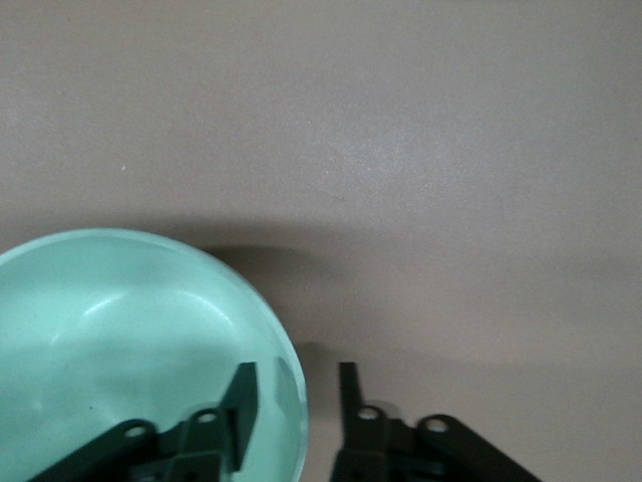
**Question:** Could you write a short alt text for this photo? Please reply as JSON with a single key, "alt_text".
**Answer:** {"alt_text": "A shiny mint-green bowl on a plain greyish-beige surface, with two black gripper fingers at the bottom edge."}

**Question:** If I'm looking through this camera, how far away is pixel <603, 364>?
**Answer:** The distance from the camera to pixel <603, 364> is 19.1 cm.

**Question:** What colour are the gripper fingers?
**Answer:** The gripper fingers are black.

**Question:** What's the depth of the bowl near <120, 341> in this frame?
**Answer:** The range from the camera to the bowl near <120, 341> is 17.9 cm.

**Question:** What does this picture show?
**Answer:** A robot gripper's two dark fingers reach in from the bottom edge, with one over a pale green bowl that sits on a plain greyish-beige surface.

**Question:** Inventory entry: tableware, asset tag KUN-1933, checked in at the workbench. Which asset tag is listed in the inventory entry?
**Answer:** The asset tag listed is KUN-1933.

